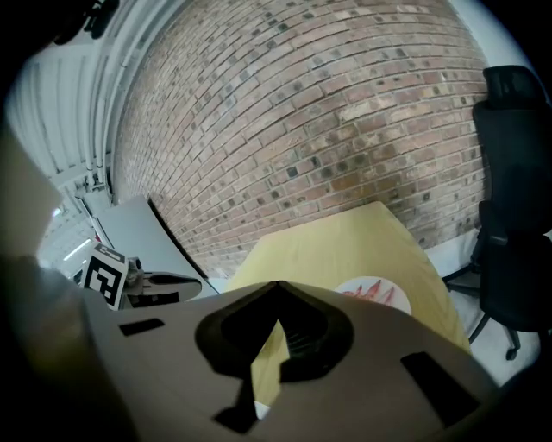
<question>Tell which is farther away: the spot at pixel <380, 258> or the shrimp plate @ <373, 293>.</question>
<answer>the spot at pixel <380, 258></answer>
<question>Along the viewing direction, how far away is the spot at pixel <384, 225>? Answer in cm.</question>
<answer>around 32.7 cm</answer>
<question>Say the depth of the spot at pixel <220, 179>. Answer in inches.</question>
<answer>around 25.6 in</answer>
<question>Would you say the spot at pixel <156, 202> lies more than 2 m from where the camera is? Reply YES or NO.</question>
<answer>NO</answer>
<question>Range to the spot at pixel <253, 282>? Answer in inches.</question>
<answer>around 16.0 in</answer>
